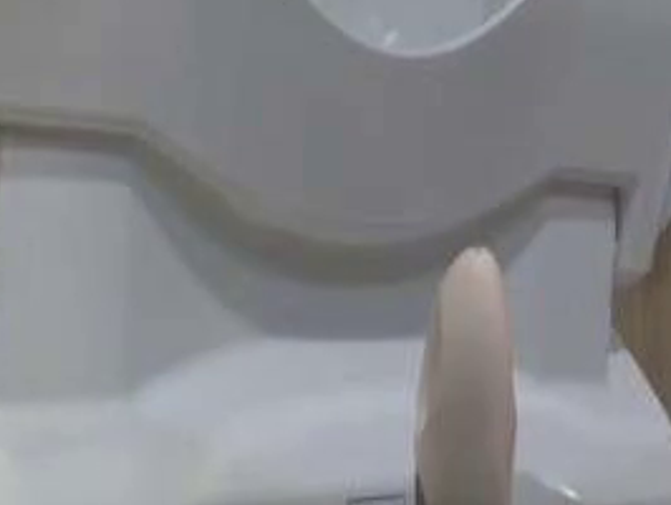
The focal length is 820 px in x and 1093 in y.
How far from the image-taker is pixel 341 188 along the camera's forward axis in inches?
15.71

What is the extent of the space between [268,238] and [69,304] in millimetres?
93

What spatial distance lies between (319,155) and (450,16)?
0.388 feet

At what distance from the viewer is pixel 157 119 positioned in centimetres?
36.2

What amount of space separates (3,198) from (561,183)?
0.277 metres

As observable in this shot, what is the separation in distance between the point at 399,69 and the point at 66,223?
156mm

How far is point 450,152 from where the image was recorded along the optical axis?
0.410 metres

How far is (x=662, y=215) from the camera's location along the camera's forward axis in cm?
47.0

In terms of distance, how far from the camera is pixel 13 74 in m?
0.339

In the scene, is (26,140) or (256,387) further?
(256,387)

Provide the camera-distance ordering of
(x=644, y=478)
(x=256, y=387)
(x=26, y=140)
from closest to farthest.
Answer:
(x=26, y=140) → (x=256, y=387) → (x=644, y=478)

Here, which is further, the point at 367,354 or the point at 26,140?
the point at 367,354

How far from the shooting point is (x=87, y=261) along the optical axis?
1.191 feet

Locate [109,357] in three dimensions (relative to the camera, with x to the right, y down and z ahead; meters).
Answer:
(-0.096, 0.034, 0.366)

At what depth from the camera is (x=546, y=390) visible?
0.473 meters

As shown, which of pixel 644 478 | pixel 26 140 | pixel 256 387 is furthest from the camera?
pixel 644 478

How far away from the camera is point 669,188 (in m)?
0.471

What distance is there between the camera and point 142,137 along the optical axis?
0.365 m

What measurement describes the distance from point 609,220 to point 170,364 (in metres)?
0.254

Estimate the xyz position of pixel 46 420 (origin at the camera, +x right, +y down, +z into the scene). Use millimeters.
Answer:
(-117, 52, 349)

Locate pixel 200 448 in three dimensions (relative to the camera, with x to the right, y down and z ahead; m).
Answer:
(-0.058, 0.064, 0.365)

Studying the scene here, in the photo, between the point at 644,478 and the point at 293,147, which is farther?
the point at 644,478

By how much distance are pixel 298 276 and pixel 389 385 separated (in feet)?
0.208
